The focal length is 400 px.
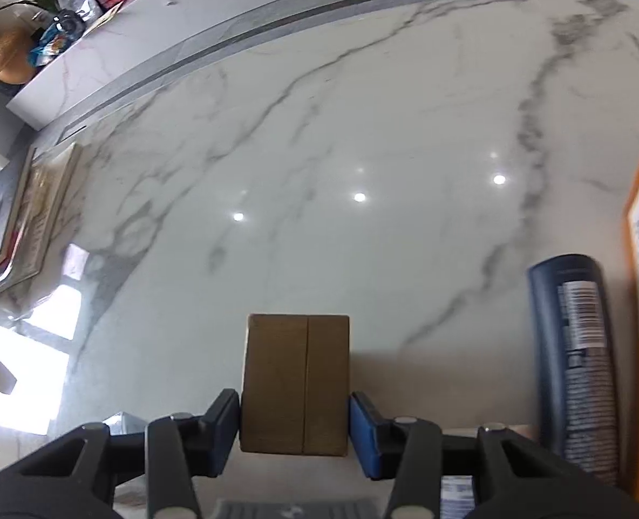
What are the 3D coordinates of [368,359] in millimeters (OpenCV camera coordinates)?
(27, 54, 214)

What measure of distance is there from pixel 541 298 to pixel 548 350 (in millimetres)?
26

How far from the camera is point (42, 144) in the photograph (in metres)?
1.86

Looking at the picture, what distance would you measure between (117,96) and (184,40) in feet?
1.32

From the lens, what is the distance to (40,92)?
1.76 m

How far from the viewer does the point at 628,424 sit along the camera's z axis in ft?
0.47

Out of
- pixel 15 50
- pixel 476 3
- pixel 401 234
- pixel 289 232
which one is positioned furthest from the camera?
pixel 15 50

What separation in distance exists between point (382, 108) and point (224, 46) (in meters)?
1.34

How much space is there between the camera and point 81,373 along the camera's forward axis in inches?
11.78

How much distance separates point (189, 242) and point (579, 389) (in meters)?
0.28

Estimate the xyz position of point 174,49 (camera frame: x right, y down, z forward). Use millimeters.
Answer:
(-629, -969, 1569)

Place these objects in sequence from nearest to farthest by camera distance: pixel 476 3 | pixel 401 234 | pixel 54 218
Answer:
pixel 401 234 → pixel 476 3 → pixel 54 218

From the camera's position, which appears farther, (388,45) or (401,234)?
(388,45)

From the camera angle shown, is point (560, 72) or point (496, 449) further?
point (560, 72)

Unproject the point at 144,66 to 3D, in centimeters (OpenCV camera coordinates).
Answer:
(-80.5, -94.4, 163.8)

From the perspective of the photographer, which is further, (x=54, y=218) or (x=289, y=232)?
(x=54, y=218)

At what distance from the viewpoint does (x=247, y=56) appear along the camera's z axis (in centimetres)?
42.0

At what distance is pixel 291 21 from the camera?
4.170 feet

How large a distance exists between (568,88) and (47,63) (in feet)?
7.65

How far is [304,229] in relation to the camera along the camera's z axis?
27.1cm

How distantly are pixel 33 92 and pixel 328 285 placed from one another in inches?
95.98

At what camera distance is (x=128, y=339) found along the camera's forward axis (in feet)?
0.96

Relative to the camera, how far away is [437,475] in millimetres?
66
